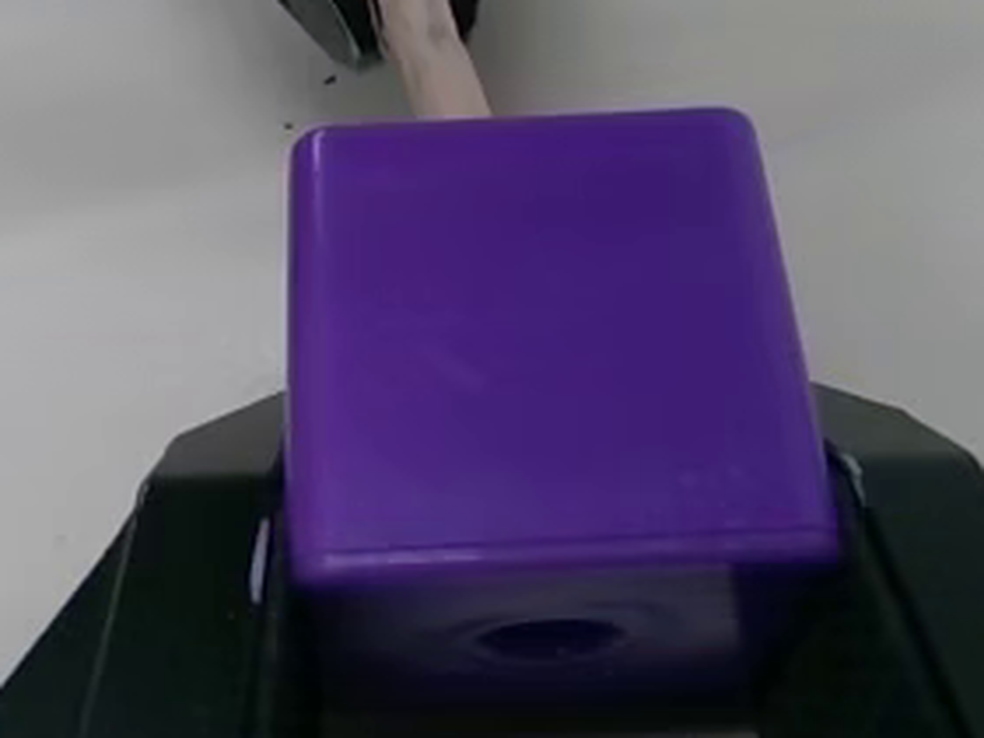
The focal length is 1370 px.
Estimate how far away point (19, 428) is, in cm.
10.7
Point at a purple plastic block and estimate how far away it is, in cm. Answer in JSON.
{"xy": [555, 452], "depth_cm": 7.1}
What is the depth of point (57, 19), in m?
0.137
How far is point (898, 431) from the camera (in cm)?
7.7
